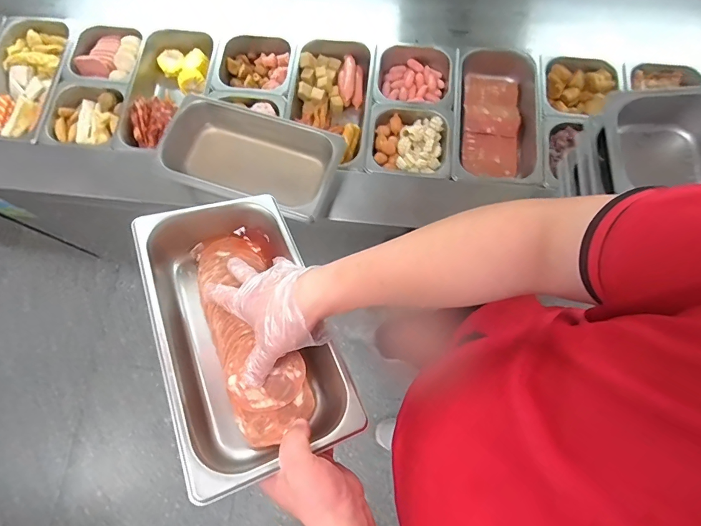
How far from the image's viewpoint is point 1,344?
1.55m

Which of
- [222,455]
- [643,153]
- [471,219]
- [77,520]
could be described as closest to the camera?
[471,219]

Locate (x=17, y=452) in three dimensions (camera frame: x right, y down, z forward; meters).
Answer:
(-1.195, 0.681, 1.418)

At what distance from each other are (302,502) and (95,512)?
1.42 metres

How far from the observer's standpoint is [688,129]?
1.935ft

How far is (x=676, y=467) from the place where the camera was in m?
0.18

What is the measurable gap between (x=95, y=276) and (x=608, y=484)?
1.79 meters

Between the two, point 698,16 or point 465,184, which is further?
point 698,16

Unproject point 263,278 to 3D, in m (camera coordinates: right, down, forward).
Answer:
(-0.095, 0.017, 0.432)

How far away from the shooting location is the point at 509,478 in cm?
27.0

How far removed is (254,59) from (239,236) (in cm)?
60.9

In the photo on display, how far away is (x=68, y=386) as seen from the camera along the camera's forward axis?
1.47 m

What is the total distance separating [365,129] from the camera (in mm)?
818

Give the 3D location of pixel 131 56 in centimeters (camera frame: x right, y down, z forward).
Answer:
(-51.0, -48.1, 92.0)

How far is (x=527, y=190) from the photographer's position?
76.9 cm

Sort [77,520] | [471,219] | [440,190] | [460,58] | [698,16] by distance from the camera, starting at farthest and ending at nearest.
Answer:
[77,520], [698,16], [460,58], [440,190], [471,219]

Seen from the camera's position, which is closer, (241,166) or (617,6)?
(241,166)

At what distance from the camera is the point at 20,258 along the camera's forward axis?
1.63m

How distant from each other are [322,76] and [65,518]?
163.4cm

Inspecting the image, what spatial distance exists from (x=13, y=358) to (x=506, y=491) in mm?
1892

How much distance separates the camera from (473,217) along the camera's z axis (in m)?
0.36

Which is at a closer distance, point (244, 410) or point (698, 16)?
point (244, 410)

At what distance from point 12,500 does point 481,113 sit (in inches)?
75.95
